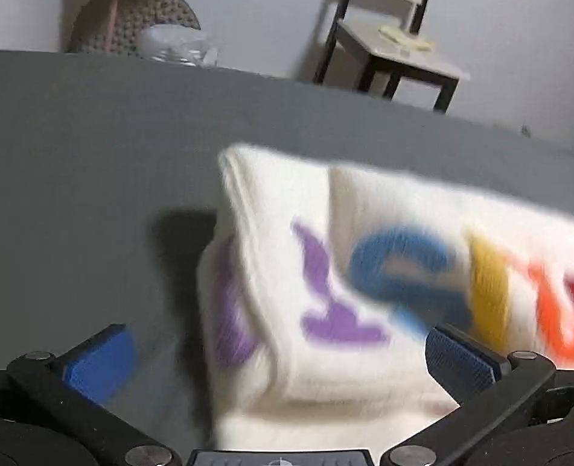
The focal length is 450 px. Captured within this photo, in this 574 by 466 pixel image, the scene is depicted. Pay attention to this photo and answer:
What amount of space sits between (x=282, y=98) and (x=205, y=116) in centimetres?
13.4

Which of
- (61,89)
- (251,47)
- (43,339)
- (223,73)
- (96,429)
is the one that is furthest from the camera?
(251,47)

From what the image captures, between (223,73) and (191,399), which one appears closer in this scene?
(191,399)

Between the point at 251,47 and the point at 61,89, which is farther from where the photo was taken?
the point at 251,47

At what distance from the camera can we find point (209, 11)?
5.124 ft

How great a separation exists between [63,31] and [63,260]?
145.1cm

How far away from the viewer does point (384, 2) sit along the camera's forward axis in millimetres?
1607

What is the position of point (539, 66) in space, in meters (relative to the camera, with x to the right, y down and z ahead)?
(1.303, -0.844, 1.967)

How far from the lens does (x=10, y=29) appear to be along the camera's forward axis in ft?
2.828

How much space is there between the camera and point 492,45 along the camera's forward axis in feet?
6.087

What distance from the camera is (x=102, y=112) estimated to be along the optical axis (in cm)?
46.1

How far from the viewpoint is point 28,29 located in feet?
3.298

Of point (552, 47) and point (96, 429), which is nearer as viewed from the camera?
point (96, 429)

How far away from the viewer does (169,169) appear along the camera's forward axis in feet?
1.339

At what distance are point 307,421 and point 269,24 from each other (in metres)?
1.685

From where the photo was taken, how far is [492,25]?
5.861ft

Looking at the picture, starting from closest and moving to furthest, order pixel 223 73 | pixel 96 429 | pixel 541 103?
pixel 96 429 < pixel 223 73 < pixel 541 103

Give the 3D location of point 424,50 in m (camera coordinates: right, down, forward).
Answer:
(0.514, -0.679, 1.549)

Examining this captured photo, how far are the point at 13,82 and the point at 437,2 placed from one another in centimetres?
175.6

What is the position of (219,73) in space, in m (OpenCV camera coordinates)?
(-0.097, -0.228, 0.619)

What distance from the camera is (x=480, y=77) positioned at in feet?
6.414

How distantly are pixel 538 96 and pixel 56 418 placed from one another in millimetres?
2566

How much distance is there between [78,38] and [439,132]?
4.537ft
